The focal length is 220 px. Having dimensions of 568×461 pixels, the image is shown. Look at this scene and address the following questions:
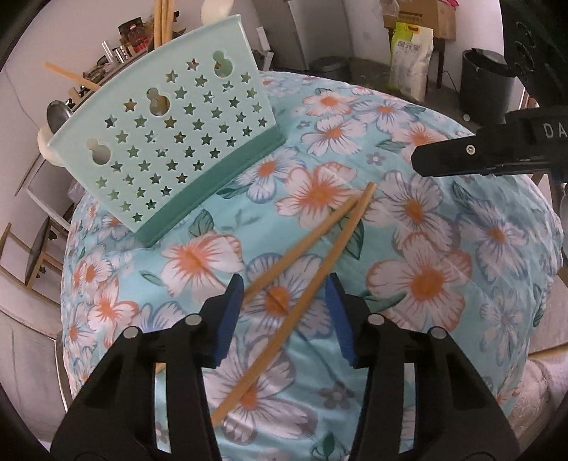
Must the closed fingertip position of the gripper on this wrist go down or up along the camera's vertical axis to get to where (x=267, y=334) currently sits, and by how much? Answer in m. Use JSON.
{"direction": "down", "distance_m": 0.028}

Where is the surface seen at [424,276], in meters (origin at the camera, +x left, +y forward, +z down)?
(-0.084, 0.111, 0.031)

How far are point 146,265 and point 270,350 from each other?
118 mm

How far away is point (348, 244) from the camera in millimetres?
137

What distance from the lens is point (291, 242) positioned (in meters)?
0.146

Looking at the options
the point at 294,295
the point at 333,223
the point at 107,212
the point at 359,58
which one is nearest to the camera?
the point at 294,295

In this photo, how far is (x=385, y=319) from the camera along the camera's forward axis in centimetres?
7.4

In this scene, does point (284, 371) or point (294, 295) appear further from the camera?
point (294, 295)

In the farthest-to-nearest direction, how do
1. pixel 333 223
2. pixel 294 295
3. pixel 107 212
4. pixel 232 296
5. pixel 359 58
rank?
pixel 359 58 → pixel 107 212 → pixel 333 223 → pixel 294 295 → pixel 232 296

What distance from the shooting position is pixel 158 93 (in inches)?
4.73

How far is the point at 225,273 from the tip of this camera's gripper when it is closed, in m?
0.043

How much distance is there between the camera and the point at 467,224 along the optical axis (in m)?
0.117

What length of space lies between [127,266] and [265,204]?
136mm

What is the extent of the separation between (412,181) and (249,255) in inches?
5.41

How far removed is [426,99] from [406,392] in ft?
5.233

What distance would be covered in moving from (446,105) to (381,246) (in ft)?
5.041

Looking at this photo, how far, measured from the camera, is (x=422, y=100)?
1022mm

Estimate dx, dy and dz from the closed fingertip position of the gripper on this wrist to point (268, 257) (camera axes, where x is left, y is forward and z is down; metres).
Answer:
(0.011, 0.013, -0.013)

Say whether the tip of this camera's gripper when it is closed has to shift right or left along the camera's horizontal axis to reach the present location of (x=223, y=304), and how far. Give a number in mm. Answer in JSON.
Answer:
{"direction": "left", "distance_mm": 27}

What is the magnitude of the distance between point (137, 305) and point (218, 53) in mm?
215

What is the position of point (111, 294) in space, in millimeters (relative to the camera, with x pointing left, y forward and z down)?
(158, 143, 62)

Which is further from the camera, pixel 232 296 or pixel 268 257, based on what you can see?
pixel 268 257

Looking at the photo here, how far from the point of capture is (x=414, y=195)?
143mm

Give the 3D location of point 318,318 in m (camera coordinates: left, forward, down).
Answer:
(-0.019, 0.115, 0.053)

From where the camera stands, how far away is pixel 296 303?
12.1 centimetres

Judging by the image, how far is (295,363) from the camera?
0.336 feet

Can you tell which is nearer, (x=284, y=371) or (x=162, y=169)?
(x=284, y=371)
